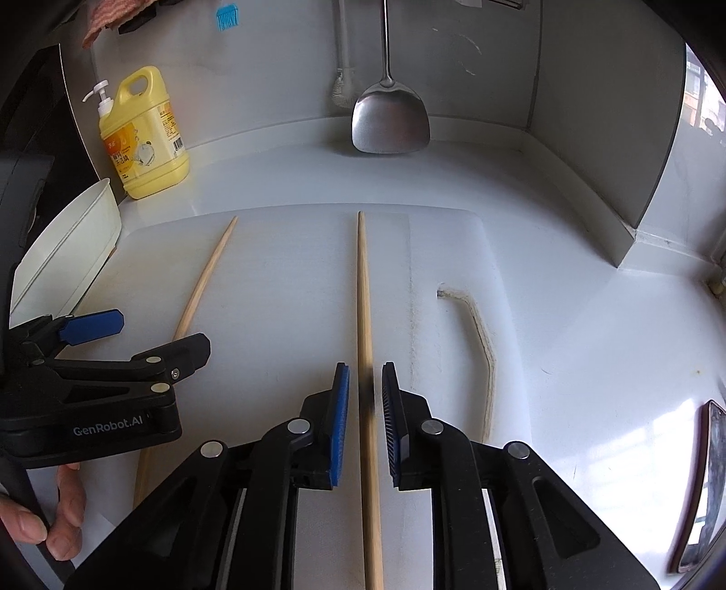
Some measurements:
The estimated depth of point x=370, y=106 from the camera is 267 millimetres.
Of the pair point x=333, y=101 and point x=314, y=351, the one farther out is point x=333, y=101.
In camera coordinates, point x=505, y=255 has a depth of 195 millimetres.
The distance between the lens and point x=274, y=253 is 190 millimetres.
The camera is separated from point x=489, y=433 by 113 millimetres.
